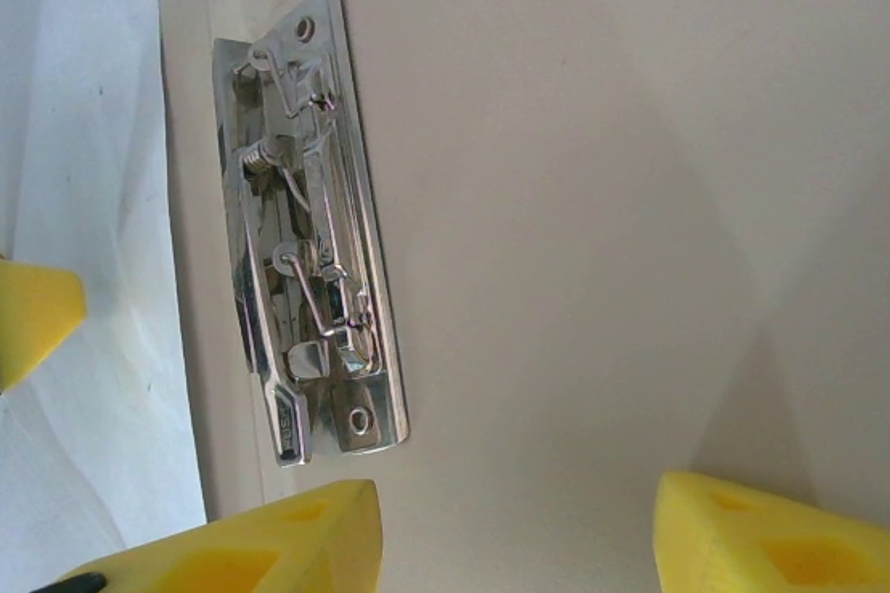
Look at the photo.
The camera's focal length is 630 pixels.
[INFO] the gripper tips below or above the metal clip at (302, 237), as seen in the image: Below.
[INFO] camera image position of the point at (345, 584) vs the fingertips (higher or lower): Lower.
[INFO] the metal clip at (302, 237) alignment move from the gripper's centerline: 2 inches left; 1 inch up.
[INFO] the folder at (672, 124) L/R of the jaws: Right.
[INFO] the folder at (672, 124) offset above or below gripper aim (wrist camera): 2 inches up.
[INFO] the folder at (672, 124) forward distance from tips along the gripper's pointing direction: 1 inch.
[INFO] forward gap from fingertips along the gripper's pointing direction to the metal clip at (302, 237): 2 inches.
